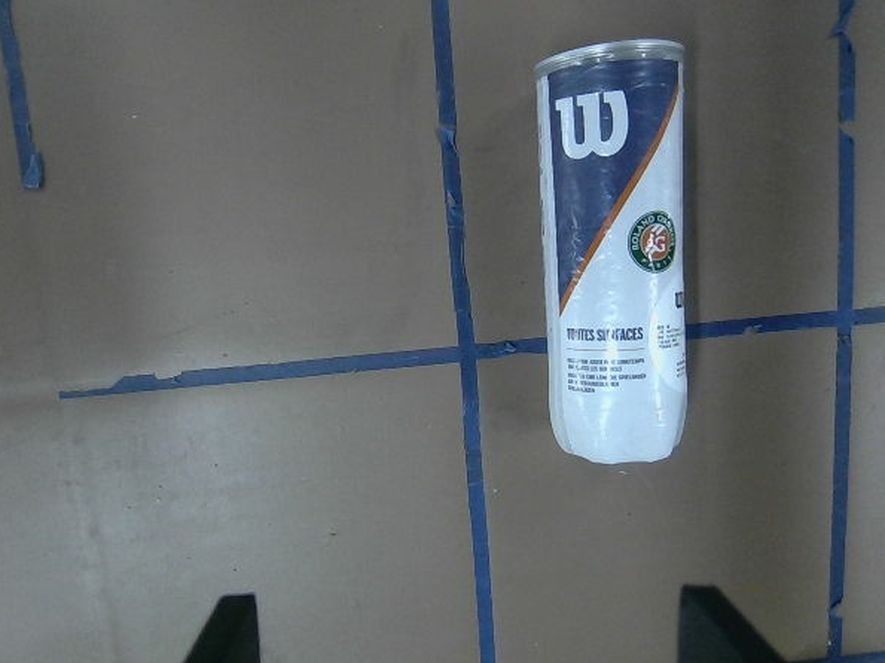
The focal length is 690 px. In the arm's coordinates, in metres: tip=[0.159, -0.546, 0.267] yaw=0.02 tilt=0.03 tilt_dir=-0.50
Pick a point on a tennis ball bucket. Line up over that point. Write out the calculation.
Tennis ball bucket: at (613, 251)
Going straight down, the gripper lands at: (421, 403)
Error right in the image ~ 0.096 m
Error up in the image ~ 0.089 m
Image right, in the arm's axes = (cos(yaw), sin(yaw)) = (cos(0.02), sin(0.02)) = (1.000, 0.020)
Image up, in the arm's axes = (-sin(yaw), cos(yaw)) = (-0.020, 1.000)
Move = error right * image right + error up * image up = 0.096 * (1.000, 0.020) + 0.089 * (-0.020, 1.000) = (0.094, 0.091) m
New position = tip + move = (0.159, -0.546) + (0.094, 0.091) = (0.253, -0.455) m
Distance to move = sqrt(0.094**2 + 0.091**2) = 0.131 m
Lined up already (within 0.02 m)? 0.131 >= 0.02, so no
